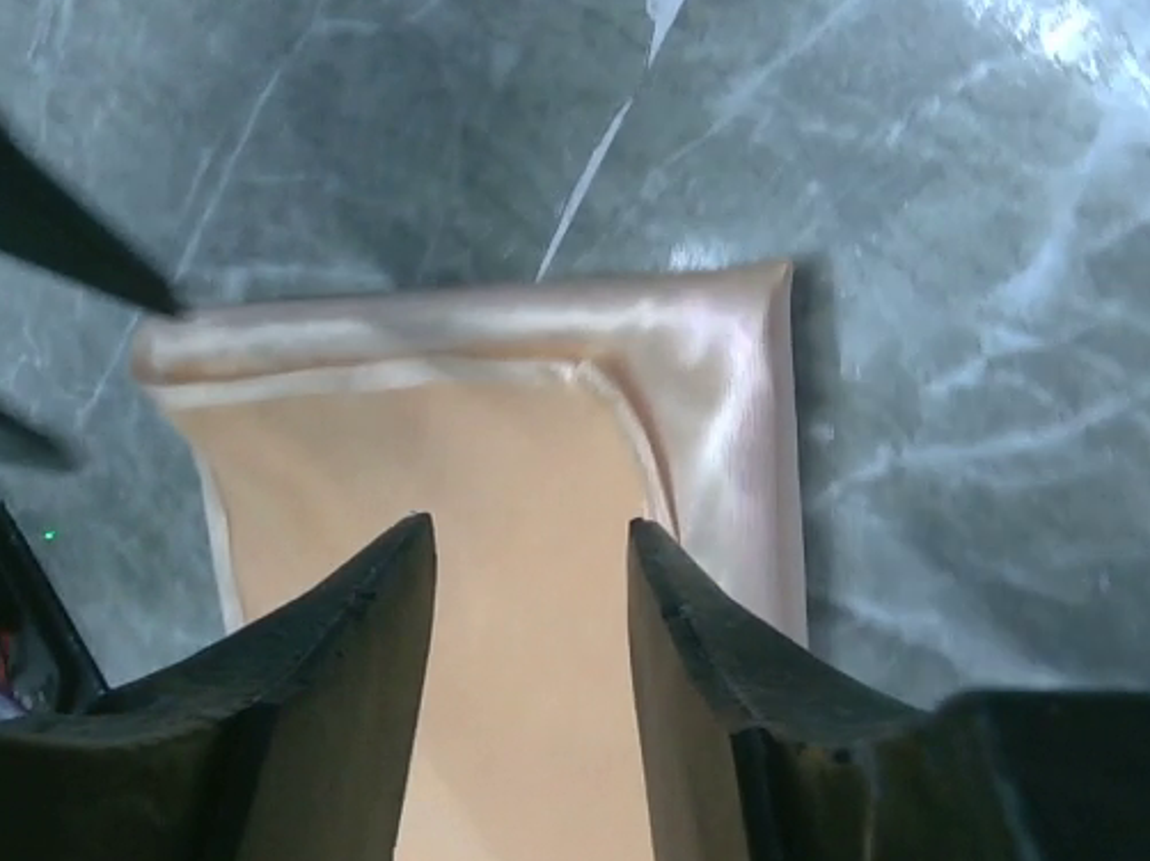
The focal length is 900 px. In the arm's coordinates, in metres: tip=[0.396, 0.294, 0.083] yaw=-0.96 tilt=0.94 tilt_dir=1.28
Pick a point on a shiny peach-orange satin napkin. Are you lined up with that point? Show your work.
Shiny peach-orange satin napkin: pixel (544, 417)
Where the gripper would land if lowered vertically: (720, 473)
Gap right in the image ≈ -0.052 m
Gap up in the image ≈ 0.006 m
Image right, in the arm's axes = (cos(yaw), sin(yaw)) = (cos(-0.96), sin(-0.96)) = (0.574, -0.819)
Image up, in the arm's axes = (-sin(yaw), cos(yaw)) = (0.819, 0.574)
Move = gap right * image right + gap up * image up = -0.052 * (0.574, -0.819) + 0.006 * (0.819, 0.574) = (-0.025, 0.046) m
New position = tip + move = (0.396, 0.294) + (-0.025, 0.046) = (0.371, 0.340) m
Length of the move = sqrt((-0.025)^2 + 0.046^2) = 0.052 m
Lined up (within 0.02 m)? 0.052 >= 0.02, so no
